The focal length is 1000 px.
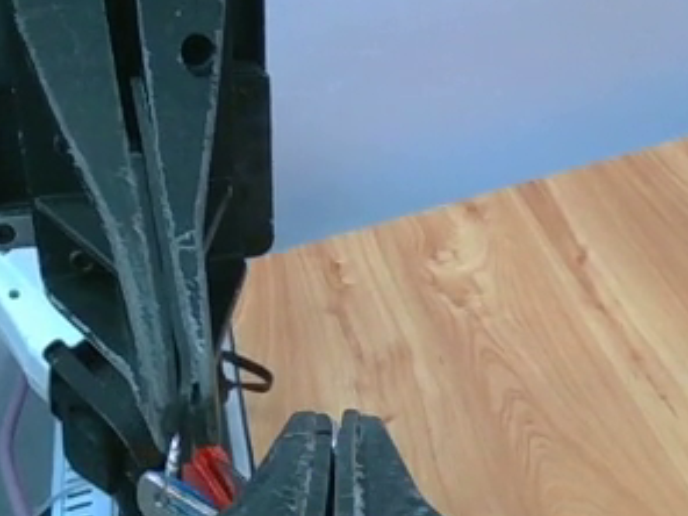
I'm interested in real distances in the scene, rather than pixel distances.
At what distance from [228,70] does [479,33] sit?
0.591 meters

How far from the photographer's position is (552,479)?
0.563 meters

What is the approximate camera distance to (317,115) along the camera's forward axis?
80.2 cm

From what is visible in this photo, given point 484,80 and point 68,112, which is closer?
point 68,112

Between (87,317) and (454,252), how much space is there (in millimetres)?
543

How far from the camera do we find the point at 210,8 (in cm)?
21.3

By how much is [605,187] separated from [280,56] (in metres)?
0.271

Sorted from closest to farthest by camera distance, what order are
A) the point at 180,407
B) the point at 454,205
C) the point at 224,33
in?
the point at 180,407 → the point at 224,33 → the point at 454,205

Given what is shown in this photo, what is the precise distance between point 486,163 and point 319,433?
0.734 meters

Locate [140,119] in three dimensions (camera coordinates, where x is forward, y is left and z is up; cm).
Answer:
(20.9, 4.2, 2.8)

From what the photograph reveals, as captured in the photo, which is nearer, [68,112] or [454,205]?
[68,112]

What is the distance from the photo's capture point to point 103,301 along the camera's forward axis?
0.235 m

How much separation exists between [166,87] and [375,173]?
633 millimetres

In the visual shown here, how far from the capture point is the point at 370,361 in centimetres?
67.8

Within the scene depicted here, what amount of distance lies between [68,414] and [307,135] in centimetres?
37.9

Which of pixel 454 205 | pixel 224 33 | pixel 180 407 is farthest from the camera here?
pixel 454 205

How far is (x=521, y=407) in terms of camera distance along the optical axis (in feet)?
2.017

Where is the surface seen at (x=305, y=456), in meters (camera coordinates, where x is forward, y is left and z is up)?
(0.122, 0.005, -0.025)

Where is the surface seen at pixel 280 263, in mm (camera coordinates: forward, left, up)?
(791, 51, -5)

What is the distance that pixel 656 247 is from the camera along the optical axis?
711 millimetres

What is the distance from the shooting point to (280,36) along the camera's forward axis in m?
0.764

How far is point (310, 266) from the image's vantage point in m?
0.779
